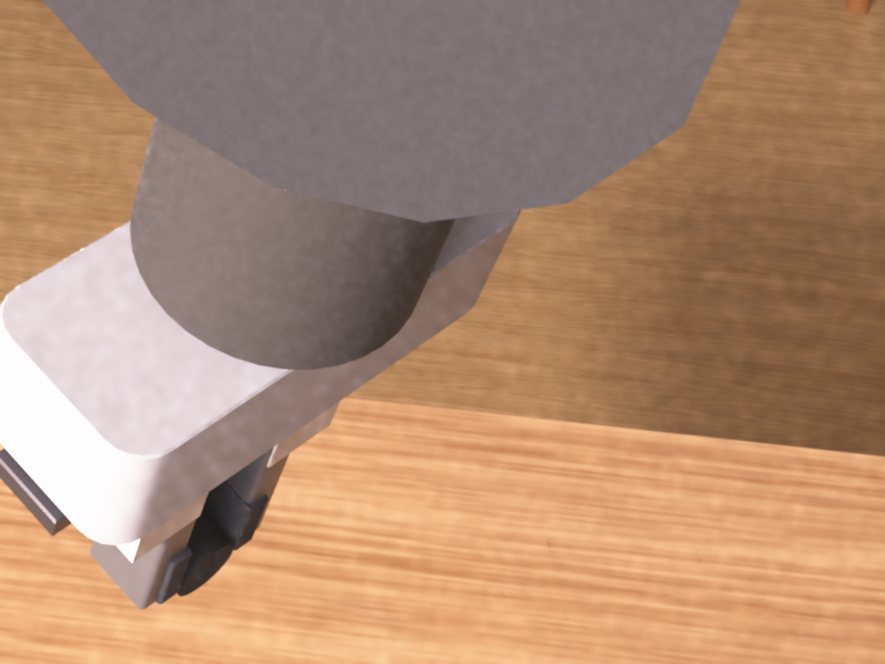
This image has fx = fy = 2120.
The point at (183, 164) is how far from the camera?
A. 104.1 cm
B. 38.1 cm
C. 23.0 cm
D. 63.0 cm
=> B. 38.1 cm
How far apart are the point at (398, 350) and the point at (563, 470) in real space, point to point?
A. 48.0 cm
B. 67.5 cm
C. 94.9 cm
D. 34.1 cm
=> A. 48.0 cm
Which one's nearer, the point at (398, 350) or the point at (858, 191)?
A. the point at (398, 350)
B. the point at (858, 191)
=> A. the point at (398, 350)
